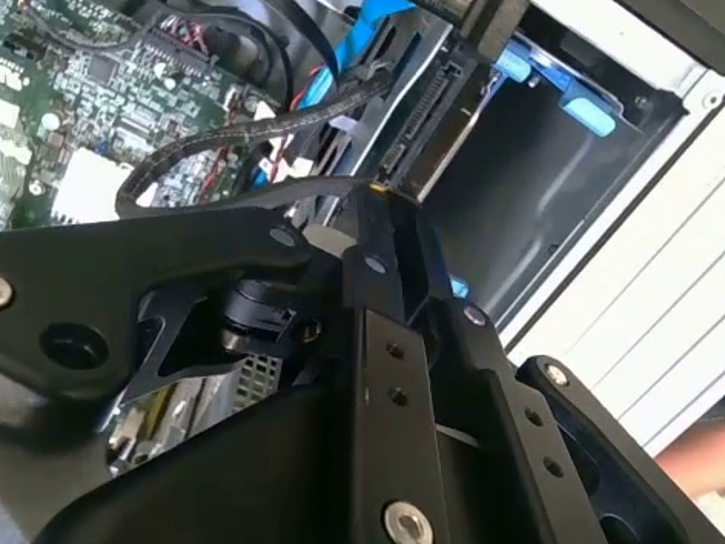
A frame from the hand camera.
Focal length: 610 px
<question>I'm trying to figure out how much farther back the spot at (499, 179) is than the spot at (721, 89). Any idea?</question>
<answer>99mm</answer>
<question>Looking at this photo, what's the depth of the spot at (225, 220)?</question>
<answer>107mm</answer>
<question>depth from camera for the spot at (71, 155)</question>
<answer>316mm</answer>
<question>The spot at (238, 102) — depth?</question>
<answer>305mm</answer>
